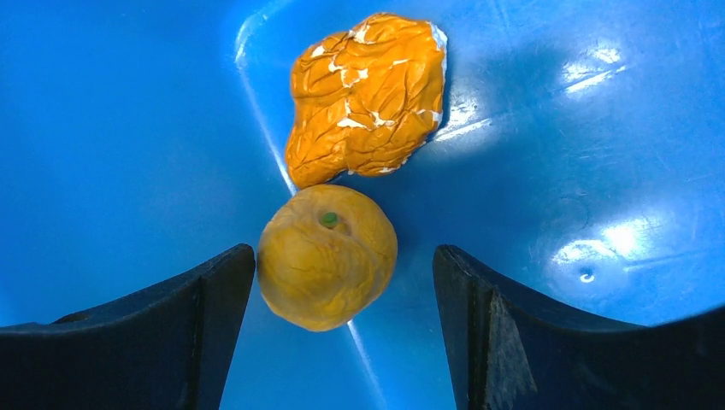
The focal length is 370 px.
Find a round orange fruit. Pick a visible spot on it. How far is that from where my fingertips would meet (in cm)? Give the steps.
Where the fingertips would meet: pixel (342, 251), depth ≈ 14.9 cm
Round orange fruit: pixel (327, 256), depth ≈ 13.6 cm
Ahead = object depth - fingertip depth = 13.6 - 14.9 = -1.3 cm
Right of the fingertips ≈ -0.5 cm
Down from the fingertips ≈ 0.0 cm
Total distance = √(ahead² + right² + down²) = √((-1.3)² + (-0.5)² + 0.0²) = 1.4 cm
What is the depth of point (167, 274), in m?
0.138
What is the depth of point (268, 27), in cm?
17.4
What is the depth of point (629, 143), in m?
0.136
